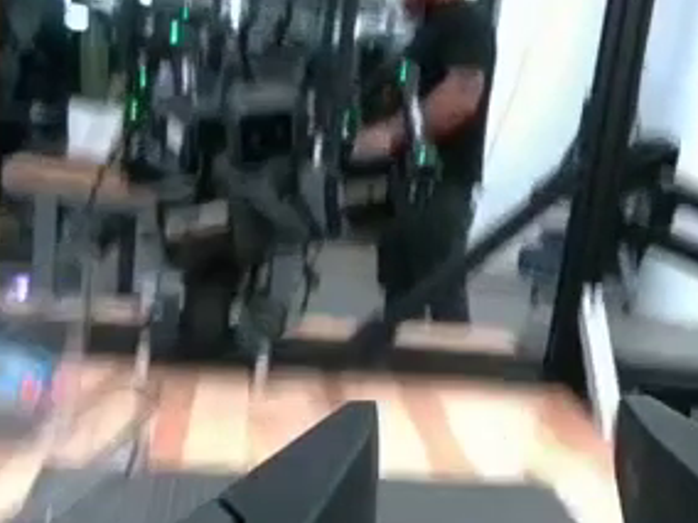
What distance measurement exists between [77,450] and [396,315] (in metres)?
0.334

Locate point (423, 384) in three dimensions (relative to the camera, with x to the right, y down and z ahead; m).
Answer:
(0.076, 0.123, 0.787)

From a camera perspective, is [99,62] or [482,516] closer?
[482,516]

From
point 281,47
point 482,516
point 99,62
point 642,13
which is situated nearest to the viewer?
point 482,516

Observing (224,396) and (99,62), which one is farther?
(99,62)

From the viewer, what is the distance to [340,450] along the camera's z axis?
0.285 feet

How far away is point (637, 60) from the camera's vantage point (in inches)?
29.39

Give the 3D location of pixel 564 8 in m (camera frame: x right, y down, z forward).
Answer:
(0.789, -0.923, 2.879)

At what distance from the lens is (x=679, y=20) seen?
3.454 m

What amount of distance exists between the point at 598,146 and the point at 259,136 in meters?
0.341

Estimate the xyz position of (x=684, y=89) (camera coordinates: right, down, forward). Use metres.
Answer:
(1.509, -0.774, 3.471)

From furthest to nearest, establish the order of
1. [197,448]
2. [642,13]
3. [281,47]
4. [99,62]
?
1. [99,62]
2. [642,13]
3. [281,47]
4. [197,448]

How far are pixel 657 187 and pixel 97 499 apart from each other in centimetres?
79.9

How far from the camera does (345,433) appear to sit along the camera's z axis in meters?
0.092

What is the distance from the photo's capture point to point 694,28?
3413 mm

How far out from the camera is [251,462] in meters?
0.576

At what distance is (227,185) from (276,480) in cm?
53.2

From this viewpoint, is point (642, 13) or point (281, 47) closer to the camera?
point (281, 47)

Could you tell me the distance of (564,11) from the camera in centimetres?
288.0

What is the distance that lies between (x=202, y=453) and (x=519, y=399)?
1.100ft

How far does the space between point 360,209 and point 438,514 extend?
0.800 feet

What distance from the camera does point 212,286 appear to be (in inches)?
29.93

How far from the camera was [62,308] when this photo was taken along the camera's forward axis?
2.774 feet
